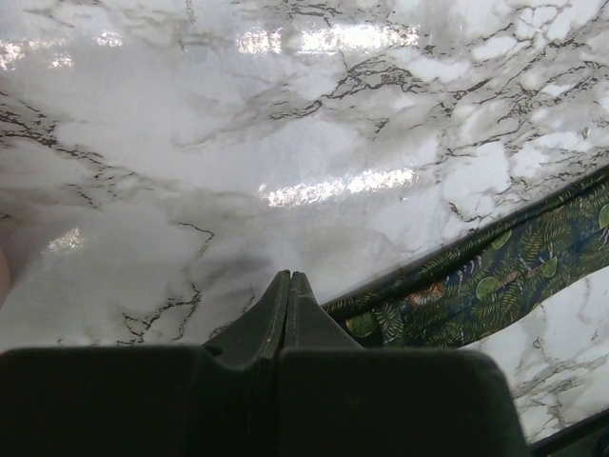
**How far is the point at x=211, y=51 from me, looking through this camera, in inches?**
4.9 in

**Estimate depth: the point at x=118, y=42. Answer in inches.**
4.5 in

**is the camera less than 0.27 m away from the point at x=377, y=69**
Yes

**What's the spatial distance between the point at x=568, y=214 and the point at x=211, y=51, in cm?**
20.7 cm

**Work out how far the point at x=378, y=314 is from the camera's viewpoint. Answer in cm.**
17.9 cm

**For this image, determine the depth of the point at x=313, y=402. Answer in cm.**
3.0 cm

